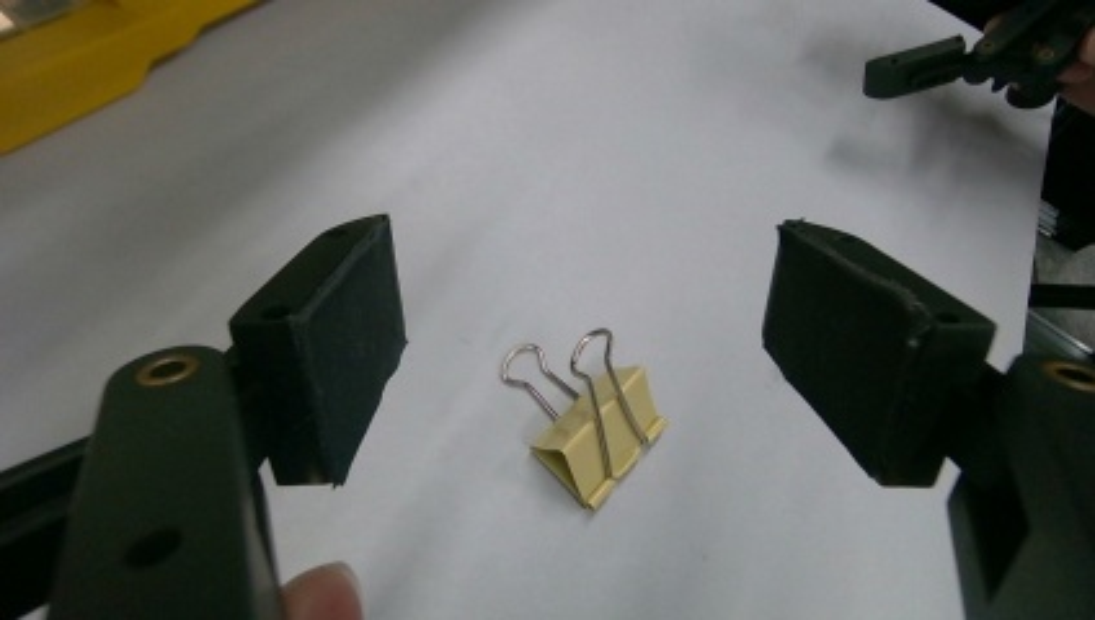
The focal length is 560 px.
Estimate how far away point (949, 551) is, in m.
0.210
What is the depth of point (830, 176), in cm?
29.5
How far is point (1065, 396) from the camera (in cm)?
6.6
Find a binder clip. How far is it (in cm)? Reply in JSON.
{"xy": [587, 448], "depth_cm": 17.3}
